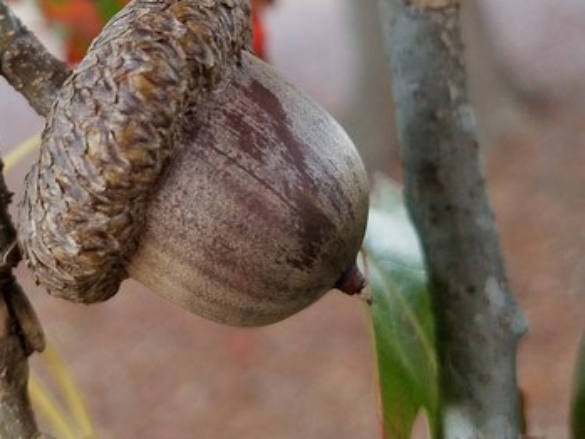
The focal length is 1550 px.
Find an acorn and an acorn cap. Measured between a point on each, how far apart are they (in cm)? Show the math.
Acorn: at (193, 171), depth ~ 10.5 cm
Acorn cap: at (124, 131), depth ~ 10.4 cm
Difference across the image ~ 0.5 cm
Depth difference = 10.5 - 10.4 = 0.1 cm
Distance = sqrt(difference across the image**2 + depth difference**2) = sqrt(0.5**2 + 0.1**2) = 0.5 cm
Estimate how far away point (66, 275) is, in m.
0.10
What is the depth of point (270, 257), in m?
0.10
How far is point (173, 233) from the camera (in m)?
0.10
